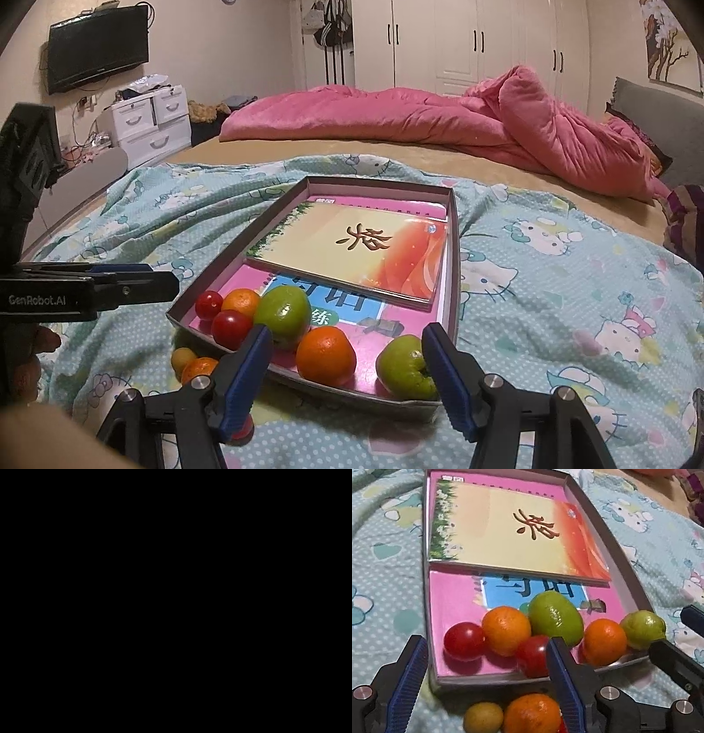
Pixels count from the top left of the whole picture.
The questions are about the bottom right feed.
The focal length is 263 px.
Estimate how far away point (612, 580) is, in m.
0.294
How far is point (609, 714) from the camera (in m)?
0.066
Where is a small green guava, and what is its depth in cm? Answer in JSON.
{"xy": [644, 628], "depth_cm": 20.8}
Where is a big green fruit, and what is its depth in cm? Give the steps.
Position in the image: (556, 619)
Edge pixels: (534, 596), (574, 646)
Size in the image = sqrt((574 - 534)**2 + (646 - 596)**2) = 64 px
Physical size ~ 5.0 cm
Depth = focal length * physical size / size in the image = 263 * 5.0 / 64 = 20.5 cm
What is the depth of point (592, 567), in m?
0.285
